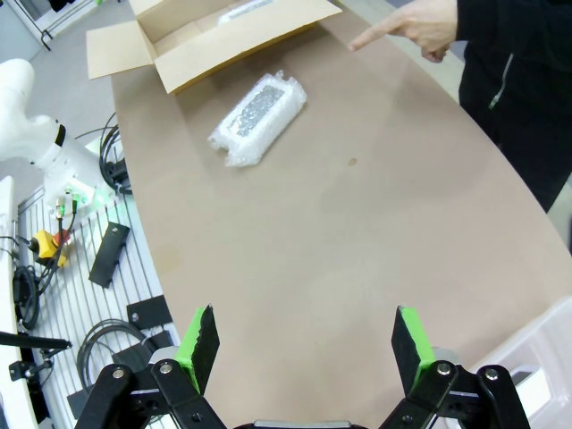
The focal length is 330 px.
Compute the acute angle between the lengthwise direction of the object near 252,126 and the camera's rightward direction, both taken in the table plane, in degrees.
52°

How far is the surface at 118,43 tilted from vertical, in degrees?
67°

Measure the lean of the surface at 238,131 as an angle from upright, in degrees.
83°

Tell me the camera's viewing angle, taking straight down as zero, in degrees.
23°

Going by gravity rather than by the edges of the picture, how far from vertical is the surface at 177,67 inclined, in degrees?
89°

